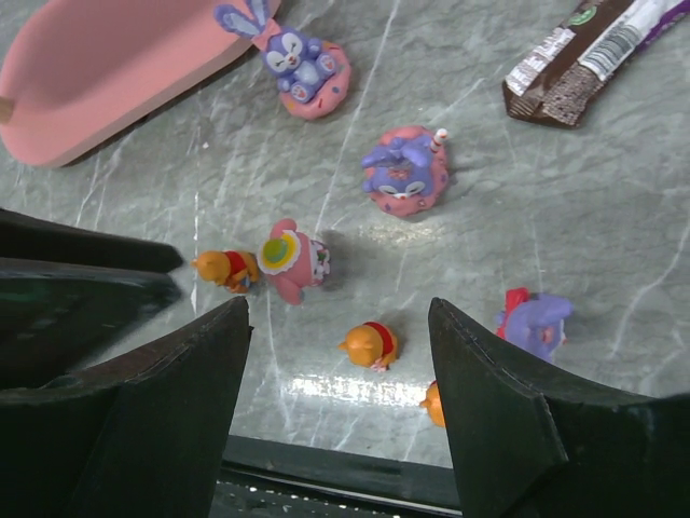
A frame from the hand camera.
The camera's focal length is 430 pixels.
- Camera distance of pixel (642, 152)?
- 25.1 centimeters.
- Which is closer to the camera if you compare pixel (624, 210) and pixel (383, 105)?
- Pixel (624, 210).
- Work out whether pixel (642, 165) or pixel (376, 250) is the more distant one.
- Pixel (376, 250).
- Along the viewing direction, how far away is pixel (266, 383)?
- 34.5 centimeters.
